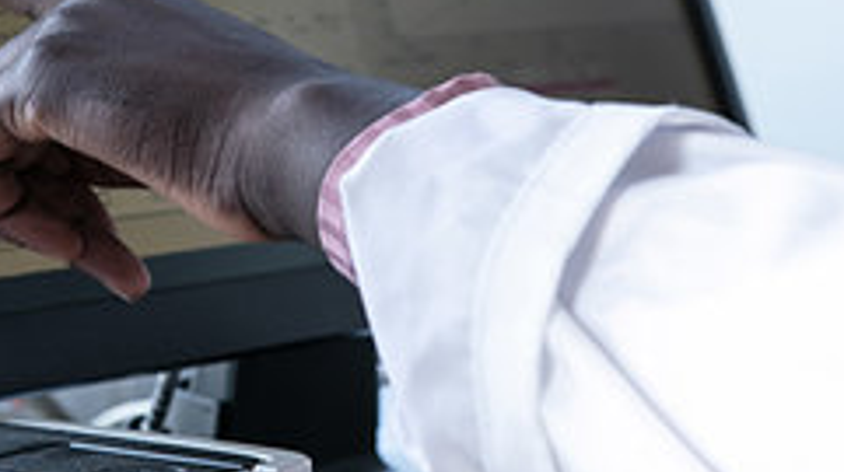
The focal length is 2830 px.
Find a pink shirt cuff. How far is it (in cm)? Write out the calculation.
Location: (358, 155)
Opposite edges: (320, 242), (460, 75)
Span in the image = √((460 - 320)² + (242 - 75)²) = 218 px
True span ≈ 8.0 cm
Depth = focal length × true span / span in the image = 2830 × 8.0 / 218 = 103.9 cm
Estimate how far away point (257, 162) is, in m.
1.08
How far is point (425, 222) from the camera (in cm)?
94.8
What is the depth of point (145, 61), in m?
1.12
